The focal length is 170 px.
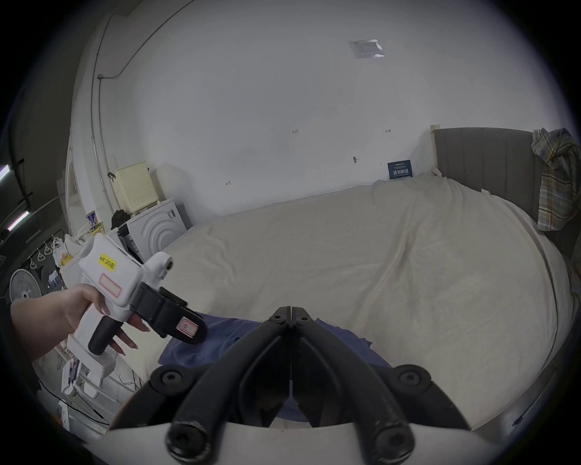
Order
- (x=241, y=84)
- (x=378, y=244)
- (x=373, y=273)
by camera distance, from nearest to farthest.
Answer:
(x=373, y=273) < (x=378, y=244) < (x=241, y=84)

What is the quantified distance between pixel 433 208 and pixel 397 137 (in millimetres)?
706

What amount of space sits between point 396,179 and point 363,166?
237 millimetres

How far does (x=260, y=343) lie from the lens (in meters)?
0.068

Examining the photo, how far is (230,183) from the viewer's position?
1.316 metres

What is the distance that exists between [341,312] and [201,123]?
61.85 inches

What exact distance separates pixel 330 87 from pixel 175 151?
4.712ft

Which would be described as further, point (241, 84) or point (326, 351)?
point (241, 84)

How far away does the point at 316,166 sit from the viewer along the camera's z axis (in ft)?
3.650

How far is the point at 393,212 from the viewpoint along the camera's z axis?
21.92 inches

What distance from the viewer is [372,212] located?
62.0 cm

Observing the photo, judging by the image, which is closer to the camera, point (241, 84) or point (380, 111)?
point (380, 111)

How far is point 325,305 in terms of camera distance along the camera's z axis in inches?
12.85

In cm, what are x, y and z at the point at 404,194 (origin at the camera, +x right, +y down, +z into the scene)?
(53.4, -18.0, 67.7)

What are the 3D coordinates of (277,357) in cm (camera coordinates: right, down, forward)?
(-0.7, 6.3, 7.3)

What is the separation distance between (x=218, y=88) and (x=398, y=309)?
5.352 feet

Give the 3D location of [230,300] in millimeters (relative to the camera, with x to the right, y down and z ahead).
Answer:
(-158, 178, 415)

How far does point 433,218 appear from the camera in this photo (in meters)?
0.430

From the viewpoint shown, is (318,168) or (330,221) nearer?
(330,221)

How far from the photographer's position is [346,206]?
756 millimetres

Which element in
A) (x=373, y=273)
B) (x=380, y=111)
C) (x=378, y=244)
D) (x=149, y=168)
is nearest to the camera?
(x=373, y=273)

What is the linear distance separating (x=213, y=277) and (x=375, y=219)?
597mm

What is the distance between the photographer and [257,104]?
985mm
